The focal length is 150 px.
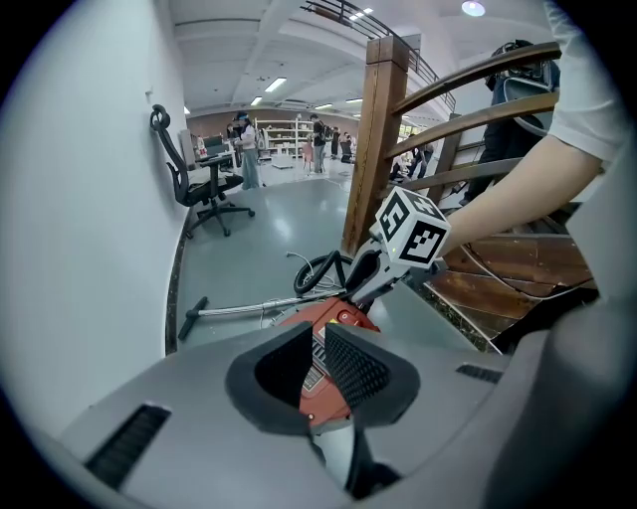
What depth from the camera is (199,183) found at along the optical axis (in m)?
0.93

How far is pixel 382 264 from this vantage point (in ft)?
0.74

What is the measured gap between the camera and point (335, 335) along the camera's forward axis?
0.09 meters

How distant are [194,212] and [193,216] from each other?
13.0 centimetres

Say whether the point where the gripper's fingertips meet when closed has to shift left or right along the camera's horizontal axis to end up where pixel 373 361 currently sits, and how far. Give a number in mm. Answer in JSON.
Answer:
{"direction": "right", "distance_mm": 19}

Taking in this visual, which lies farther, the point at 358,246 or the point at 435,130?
the point at 358,246

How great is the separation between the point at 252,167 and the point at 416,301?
3296mm

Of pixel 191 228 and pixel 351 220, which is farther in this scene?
pixel 191 228

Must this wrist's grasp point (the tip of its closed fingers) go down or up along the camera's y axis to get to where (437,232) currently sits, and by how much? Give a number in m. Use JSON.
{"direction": "up", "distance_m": 0.077}

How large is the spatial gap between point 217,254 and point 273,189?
162.9cm

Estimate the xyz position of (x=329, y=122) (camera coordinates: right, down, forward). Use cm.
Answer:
(45.6, -452.9, 430.6)

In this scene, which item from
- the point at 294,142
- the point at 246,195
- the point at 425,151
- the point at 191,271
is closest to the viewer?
the point at 191,271

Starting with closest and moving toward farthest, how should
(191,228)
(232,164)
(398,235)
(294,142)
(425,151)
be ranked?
1. (398,235)
2. (191,228)
3. (425,151)
4. (232,164)
5. (294,142)

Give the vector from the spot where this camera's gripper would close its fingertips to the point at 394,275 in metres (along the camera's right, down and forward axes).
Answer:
(0.103, -0.019, 0.090)

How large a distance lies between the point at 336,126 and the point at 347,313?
617.6 centimetres

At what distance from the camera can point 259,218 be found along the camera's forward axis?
1519 millimetres

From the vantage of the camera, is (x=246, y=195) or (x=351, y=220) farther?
(x=246, y=195)

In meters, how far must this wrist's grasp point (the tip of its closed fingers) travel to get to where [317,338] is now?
0.19

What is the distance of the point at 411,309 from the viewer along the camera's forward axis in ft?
2.53

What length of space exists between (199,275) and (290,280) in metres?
0.65

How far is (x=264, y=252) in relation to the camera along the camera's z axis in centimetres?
110.4

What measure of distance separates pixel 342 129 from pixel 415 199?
6.10 m

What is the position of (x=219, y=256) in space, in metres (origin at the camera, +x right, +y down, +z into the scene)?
(-0.747, 0.042, 1.037)

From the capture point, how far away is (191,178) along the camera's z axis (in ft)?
2.97

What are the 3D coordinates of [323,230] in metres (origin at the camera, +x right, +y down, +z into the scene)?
(0.065, -0.199, 1.372)

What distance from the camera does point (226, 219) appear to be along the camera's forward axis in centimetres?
149.4

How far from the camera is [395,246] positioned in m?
0.17
